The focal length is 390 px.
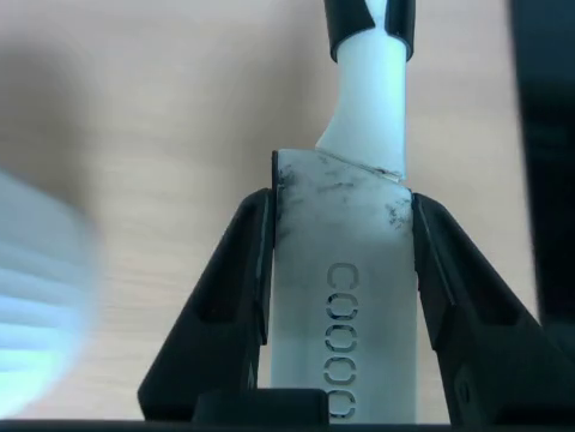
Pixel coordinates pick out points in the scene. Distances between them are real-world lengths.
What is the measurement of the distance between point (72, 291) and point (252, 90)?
0.736 feet

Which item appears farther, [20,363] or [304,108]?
[304,108]

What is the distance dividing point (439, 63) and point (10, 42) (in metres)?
0.43

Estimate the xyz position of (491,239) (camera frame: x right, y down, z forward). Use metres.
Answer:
(0.165, 0.019, 0.304)

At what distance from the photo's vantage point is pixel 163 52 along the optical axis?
0.39 m

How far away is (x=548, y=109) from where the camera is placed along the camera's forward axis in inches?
13.42

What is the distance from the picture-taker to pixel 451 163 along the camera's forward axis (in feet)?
1.08

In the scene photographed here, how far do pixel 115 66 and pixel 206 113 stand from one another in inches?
4.24

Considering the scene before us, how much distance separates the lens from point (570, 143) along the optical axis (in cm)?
32.8

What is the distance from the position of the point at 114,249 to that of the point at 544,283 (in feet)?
1.11

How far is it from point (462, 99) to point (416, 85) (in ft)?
0.15

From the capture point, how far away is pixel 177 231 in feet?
1.06

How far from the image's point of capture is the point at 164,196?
0.33 meters

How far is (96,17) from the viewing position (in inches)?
16.33

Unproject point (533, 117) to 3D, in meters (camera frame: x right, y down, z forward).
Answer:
(0.224, -0.090, 0.340)

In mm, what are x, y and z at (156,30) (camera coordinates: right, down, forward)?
(-132, -187, 402)

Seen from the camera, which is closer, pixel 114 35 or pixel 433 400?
pixel 433 400

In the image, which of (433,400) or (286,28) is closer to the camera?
(433,400)

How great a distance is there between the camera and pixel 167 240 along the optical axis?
1.047 ft

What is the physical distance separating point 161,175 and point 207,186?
4.2 cm

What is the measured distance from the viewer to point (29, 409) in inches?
10.93
